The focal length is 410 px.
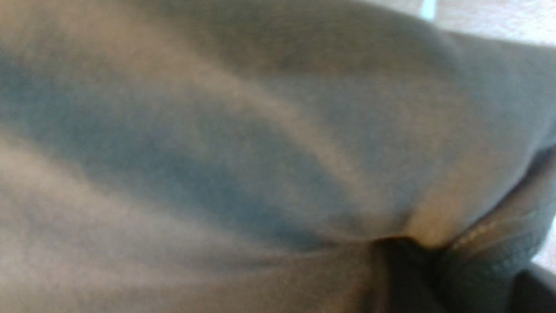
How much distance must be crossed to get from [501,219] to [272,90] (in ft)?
0.195

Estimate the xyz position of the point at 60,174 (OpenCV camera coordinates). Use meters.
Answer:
(-0.049, 0.004, 0.095)

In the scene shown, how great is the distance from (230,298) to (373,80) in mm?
71

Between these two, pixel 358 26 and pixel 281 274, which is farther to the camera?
pixel 281 274

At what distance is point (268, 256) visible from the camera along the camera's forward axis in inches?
4.25

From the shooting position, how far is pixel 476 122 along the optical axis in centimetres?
9.1

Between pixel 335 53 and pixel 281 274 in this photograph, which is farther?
pixel 281 274

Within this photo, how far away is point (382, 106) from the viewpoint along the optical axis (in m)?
0.089

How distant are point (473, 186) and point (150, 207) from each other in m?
0.076

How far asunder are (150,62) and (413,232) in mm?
72

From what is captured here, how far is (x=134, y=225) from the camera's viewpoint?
0.332 feet

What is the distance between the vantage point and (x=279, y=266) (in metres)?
0.110

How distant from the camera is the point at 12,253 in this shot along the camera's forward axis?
0.339ft

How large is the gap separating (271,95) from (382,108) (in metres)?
0.024

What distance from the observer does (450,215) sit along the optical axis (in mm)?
96

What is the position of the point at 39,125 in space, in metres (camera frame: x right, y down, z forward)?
(-0.051, -0.007, 0.090)

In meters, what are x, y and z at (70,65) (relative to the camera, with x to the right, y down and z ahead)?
(-0.042, -0.019, 0.086)

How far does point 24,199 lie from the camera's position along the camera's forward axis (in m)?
0.098

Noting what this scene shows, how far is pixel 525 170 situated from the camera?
3.75 inches

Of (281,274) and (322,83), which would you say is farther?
(281,274)
